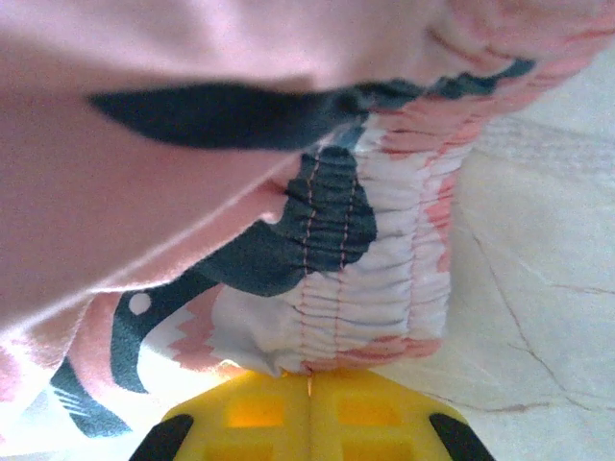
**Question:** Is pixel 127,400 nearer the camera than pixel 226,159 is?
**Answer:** no

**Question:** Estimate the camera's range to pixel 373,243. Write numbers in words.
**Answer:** seven centimetres

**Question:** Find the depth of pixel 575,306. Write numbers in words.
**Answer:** seven centimetres

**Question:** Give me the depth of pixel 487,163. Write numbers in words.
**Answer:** seven centimetres

